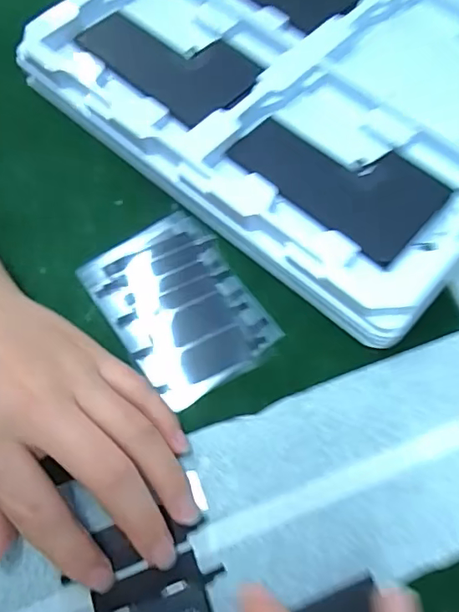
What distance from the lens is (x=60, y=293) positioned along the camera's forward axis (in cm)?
27.5

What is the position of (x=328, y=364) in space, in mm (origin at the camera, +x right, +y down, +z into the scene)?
(50, 30, 249)

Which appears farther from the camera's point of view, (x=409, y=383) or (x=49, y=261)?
(x=49, y=261)

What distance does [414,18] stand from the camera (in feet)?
1.054

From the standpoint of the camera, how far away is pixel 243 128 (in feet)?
0.914

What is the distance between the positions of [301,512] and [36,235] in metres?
0.200

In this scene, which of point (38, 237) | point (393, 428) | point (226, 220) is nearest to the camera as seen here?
point (393, 428)

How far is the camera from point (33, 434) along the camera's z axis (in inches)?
7.85

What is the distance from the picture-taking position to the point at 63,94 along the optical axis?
310 millimetres

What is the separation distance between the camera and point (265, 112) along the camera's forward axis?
0.938ft

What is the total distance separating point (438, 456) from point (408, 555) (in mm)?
45

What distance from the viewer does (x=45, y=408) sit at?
20.4 cm

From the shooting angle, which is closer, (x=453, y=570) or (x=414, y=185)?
(x=453, y=570)

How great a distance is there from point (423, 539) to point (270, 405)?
0.290 ft

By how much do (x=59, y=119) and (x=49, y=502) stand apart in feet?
0.760

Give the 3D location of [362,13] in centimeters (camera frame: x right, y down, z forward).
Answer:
(8.5, -18.5, 31.0)

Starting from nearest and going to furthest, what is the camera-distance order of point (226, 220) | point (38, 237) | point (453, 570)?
point (453, 570) < point (226, 220) < point (38, 237)

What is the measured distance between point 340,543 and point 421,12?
1.067ft

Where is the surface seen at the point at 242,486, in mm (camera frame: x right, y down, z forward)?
(7, 81, 228)

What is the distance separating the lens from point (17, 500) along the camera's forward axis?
0.645ft

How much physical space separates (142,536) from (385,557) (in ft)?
0.333

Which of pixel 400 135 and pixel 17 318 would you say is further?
pixel 400 135

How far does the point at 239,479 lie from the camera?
0.750 ft
